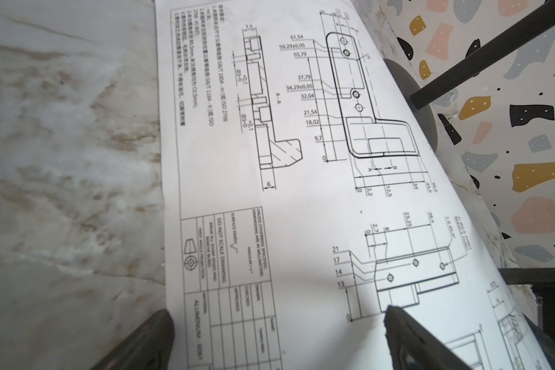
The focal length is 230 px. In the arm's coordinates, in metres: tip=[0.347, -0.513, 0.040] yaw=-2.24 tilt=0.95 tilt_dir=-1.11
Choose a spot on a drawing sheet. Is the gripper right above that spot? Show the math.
Drawing sheet: at (319, 227)
Going straight down, the gripper lands at: (267, 323)
Error right in the image ≈ 0.019 m
Error up in the image ≈ 0.038 m
Image right, in the arm's axes = (cos(yaw), sin(yaw)) = (cos(-2.24), sin(-2.24)) = (-0.620, -0.784)
Image up, in the arm's axes = (-sin(yaw), cos(yaw)) = (0.784, -0.620)
Move = error right · image right + error up · image up = 0.019 · (-0.620, -0.784) + 0.038 · (0.784, -0.620) = (0.018, -0.038) m
New position = tip + move = (0.347, -0.513) + (0.018, -0.038) = (0.365, -0.551) m
Length of the move = √(0.018² + (-0.038)²) = 0.042 m
Lined up (within 0.02 m)? 0.042 ≥ 0.02, so no
